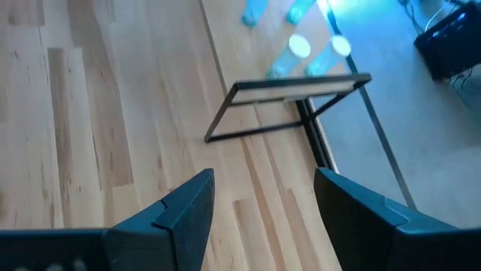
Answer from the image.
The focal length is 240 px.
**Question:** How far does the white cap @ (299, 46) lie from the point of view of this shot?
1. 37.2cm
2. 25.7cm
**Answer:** 2.

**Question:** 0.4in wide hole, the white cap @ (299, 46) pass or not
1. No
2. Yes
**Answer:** 1.

